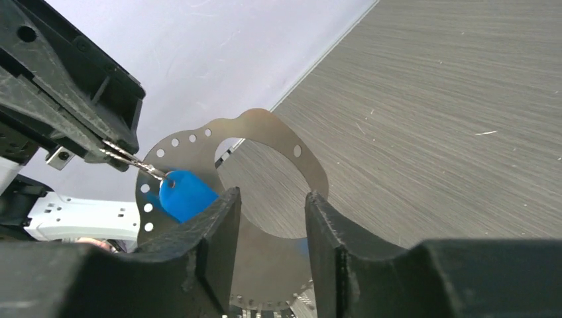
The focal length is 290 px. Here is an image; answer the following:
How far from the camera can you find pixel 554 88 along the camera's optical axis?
0.383 metres

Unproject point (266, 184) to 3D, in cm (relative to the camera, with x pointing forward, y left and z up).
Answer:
(58.8, 2.2, -4.5)

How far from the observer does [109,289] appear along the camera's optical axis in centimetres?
4.0

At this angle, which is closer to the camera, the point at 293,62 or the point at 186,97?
the point at 186,97

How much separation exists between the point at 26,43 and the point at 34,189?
1.307 ft

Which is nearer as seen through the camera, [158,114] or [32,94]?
[32,94]

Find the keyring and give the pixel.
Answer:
(278, 135)

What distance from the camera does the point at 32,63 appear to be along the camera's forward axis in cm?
13.6

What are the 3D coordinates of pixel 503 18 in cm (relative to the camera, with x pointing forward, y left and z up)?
(48.9, -38.9, 24.8)

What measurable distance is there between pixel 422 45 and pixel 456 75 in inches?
4.62

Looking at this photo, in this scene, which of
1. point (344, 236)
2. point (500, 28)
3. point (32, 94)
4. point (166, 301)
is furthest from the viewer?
point (500, 28)

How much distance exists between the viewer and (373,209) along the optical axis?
0.430m

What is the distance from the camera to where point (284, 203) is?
1.753 ft

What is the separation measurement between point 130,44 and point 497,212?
69.0cm

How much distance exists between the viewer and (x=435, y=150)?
1.399 ft

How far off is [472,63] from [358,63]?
223mm

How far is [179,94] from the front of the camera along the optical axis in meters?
0.680

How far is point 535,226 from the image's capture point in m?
0.314
